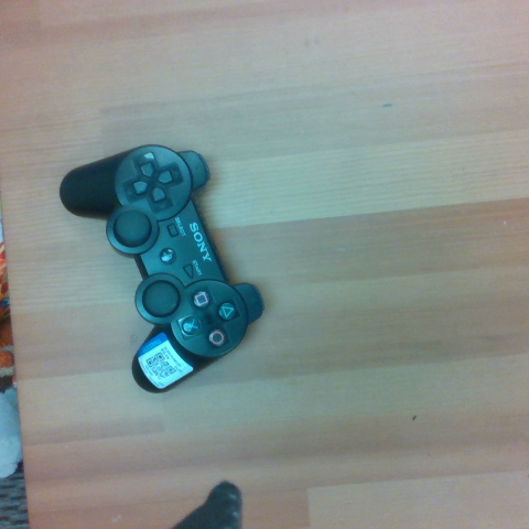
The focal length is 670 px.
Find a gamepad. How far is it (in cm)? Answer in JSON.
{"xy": [140, 187], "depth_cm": 39.8}
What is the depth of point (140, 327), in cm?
44.2
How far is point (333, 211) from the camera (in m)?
0.440
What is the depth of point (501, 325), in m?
0.434
